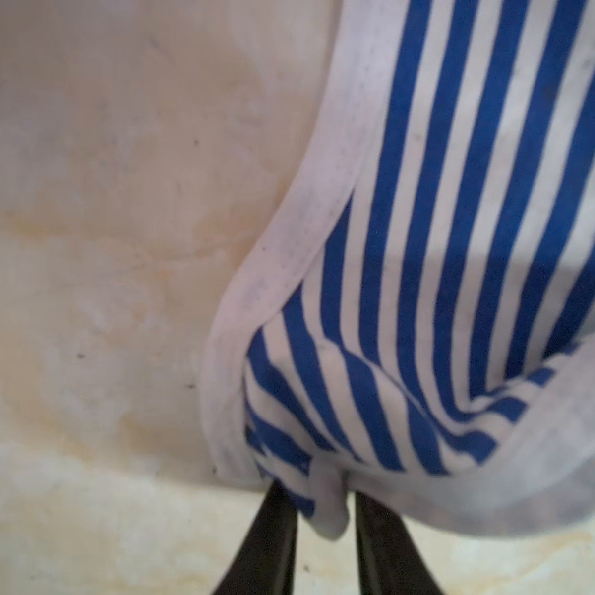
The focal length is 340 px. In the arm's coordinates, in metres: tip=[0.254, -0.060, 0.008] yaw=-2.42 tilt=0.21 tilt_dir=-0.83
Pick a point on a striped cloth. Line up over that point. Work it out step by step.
Striped cloth: at (575, 162)
Where the gripper would land: (321, 478)
Error right in the image: about 0.052 m
Error up in the image: about 0.080 m
Image right, in the arm's axes = (cos(yaw), sin(yaw)) = (cos(-2.42), sin(-2.42)) = (-0.751, -0.661)
Image up, in the arm's axes = (-sin(yaw), cos(yaw)) = (0.661, -0.751)
Move = error right * image right + error up * image up = 0.052 * (-0.751, -0.661) + 0.080 * (0.661, -0.751) = (0.014, -0.094) m
New position = tip + move = (0.254, -0.060) + (0.014, -0.094) = (0.268, -0.154) m
Length of the move = sqrt(0.014^2 + (-0.094)^2) = 0.095 m
Lined up before the move (within 0.02 m)? 0.095 >= 0.02, so no
